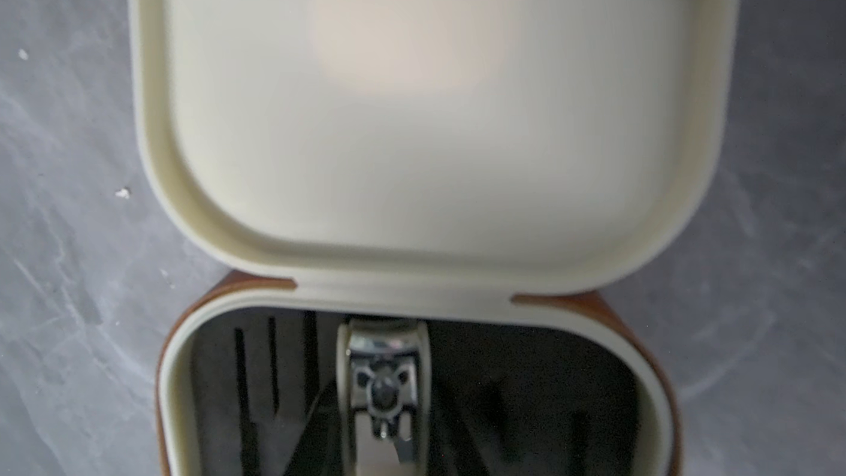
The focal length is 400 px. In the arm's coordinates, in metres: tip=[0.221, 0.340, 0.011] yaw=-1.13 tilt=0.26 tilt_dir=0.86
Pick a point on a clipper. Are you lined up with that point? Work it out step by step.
Clipper: pixel (383, 388)
Going straight down, the gripper lands at: (367, 412)
Gap right in the picture ~ 0.005 m
Gap up in the picture ~ 0.018 m
Picture right, in the arm's axes = (cos(yaw), sin(yaw)) = (cos(-1.13), sin(-1.13)) = (0.427, -0.904)
Picture up, in the arm's axes = (-sin(yaw), cos(yaw)) = (0.904, 0.427)
Move = gap right * picture right + gap up * picture up = 0.005 * (0.427, -0.904) + 0.018 * (0.904, 0.427) = (0.018, 0.003) m
New position = tip + move = (0.221, 0.340) + (0.018, 0.003) = (0.239, 0.343) m
Length of the move = sqrt(0.018**2 + 0.003**2) = 0.018 m
Lined up (within 0.02 m)? 0.018 < 0.02, so yes
